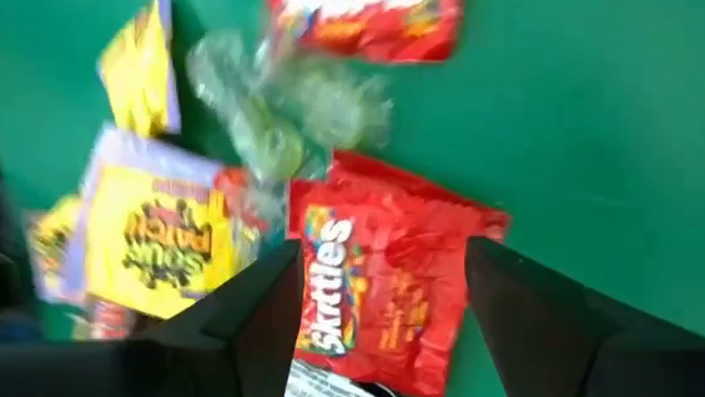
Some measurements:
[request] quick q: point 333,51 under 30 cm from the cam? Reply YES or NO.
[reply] YES.
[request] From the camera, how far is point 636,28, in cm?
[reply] About 12.0 cm.
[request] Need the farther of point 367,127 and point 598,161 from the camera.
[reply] Point 367,127.
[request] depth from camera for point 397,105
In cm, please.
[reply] About 15.4 cm.
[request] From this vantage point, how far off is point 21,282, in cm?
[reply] About 28.7 cm.
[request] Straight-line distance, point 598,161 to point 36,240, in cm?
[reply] About 29.0 cm.
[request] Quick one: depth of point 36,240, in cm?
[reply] About 23.5 cm.
